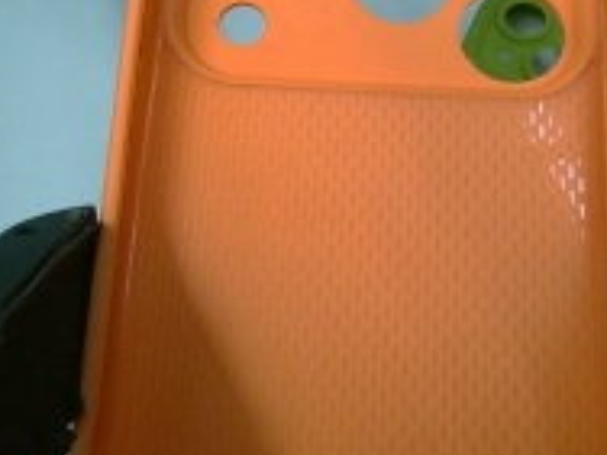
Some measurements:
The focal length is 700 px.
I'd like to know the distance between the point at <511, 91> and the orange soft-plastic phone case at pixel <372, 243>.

2.8 cm.

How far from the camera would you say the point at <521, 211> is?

9.2 cm.

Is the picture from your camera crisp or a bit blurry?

A bit blurry and grainy

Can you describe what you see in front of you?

An orange phone case with a fine textured pattern fills most of the view, resting on a pale blue surface. A small green piece with a round hole shows through one of the openings near the top. A dark gripper finger is visible at the left edge, next to the side of the case.

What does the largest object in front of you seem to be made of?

Smooth, slightly shiny plastic or rubber

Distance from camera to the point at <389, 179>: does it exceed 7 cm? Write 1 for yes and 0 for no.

1

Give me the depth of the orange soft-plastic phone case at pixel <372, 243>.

9.2 cm.

